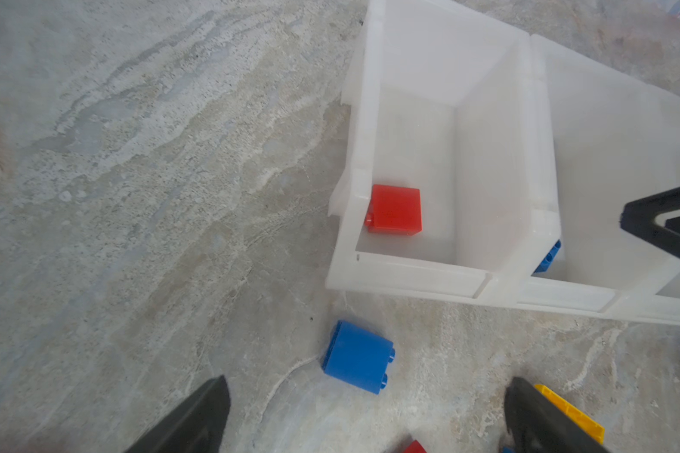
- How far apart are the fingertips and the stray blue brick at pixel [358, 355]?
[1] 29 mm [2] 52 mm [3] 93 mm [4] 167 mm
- 3
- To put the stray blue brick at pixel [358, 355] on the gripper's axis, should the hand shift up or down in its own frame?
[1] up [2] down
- 2
